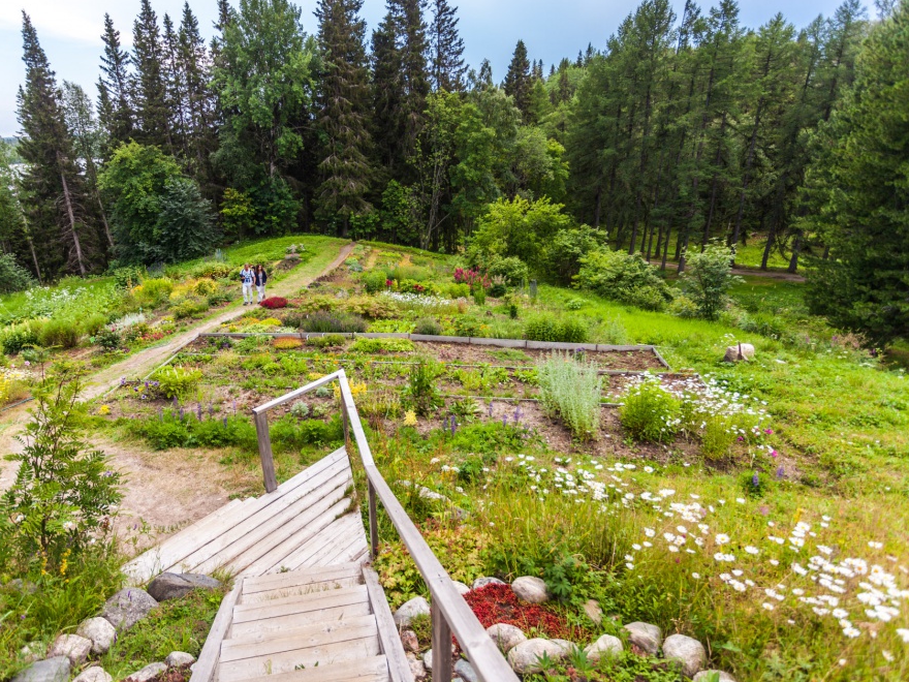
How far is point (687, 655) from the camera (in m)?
2.633
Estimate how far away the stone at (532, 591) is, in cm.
329.5
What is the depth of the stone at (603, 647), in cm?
268.4
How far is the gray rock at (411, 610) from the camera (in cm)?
324.4
